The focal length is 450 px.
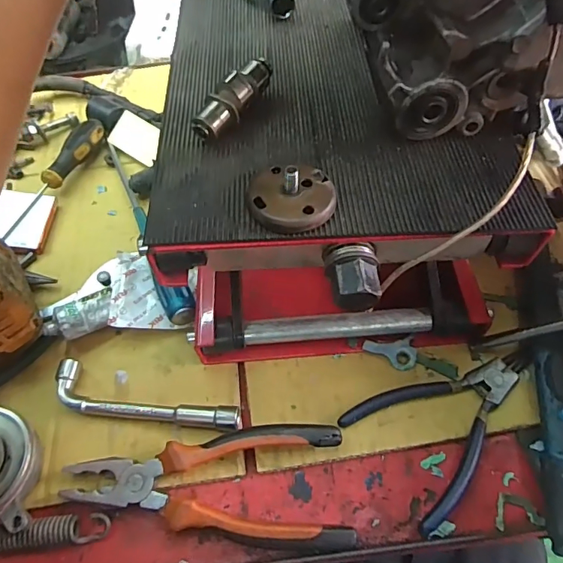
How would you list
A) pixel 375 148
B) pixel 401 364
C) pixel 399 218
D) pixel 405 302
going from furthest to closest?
pixel 405 302 > pixel 401 364 > pixel 375 148 > pixel 399 218

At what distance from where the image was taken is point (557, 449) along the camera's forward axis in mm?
305

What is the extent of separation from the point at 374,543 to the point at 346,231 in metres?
0.214

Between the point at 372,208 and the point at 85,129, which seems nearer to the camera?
the point at 372,208

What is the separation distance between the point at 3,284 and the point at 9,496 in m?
0.149

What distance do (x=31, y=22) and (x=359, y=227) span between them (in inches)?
6.88

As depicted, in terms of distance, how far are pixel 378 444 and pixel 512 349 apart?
5.17 inches

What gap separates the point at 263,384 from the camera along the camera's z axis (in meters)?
0.365

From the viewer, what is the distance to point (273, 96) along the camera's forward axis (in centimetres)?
31.2

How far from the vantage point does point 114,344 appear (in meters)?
0.391

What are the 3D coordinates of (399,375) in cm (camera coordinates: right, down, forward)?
(9.4, 7.5, 36.1)

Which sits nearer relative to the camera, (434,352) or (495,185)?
(495,185)

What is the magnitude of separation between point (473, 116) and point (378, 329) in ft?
0.549

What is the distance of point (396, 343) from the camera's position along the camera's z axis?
14.43 inches

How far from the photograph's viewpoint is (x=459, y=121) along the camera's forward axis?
0.896 feet

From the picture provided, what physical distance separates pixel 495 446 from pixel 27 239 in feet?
1.494

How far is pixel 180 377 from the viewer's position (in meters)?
0.371

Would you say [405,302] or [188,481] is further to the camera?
[405,302]

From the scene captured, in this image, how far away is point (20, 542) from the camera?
304 mm

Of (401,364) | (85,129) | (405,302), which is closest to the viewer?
(401,364)

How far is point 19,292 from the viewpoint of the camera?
1.184ft

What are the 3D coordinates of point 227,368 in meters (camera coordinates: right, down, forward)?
(-0.046, 0.072, 0.377)

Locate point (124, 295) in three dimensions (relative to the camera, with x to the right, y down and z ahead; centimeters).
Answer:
(-13.5, 1.2, 38.6)
